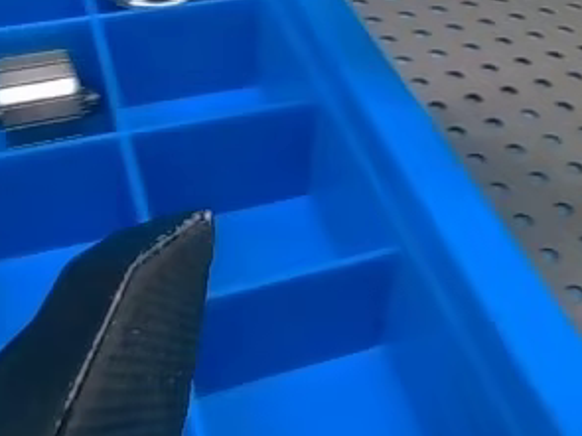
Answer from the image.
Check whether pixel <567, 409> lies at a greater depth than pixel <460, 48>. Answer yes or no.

No

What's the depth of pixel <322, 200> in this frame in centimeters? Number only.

21.7

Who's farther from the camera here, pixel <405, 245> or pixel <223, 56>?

pixel <223, 56>

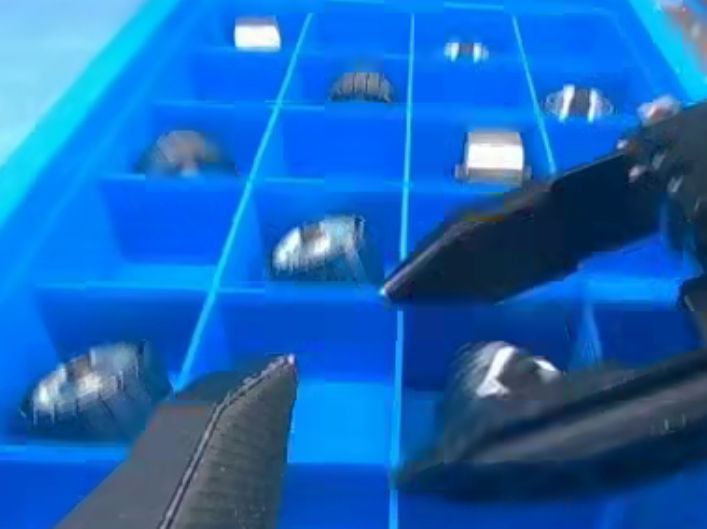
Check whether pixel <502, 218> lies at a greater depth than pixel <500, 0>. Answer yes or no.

No

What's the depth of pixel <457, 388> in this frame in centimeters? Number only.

18.5

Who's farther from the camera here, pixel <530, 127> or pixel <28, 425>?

pixel <530, 127>

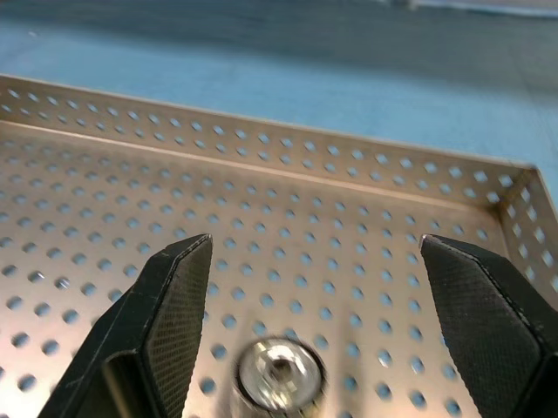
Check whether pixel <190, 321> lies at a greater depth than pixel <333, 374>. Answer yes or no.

No

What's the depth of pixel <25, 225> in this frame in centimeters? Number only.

20.6

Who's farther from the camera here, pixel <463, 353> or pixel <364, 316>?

pixel <364, 316>

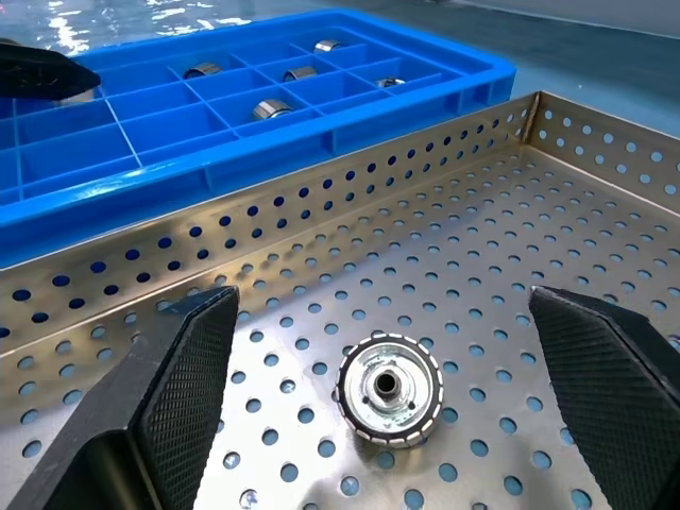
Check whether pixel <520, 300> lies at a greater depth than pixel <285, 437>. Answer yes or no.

Yes

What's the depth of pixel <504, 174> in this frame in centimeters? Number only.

29.0

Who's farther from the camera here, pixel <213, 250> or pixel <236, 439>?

pixel <213, 250>

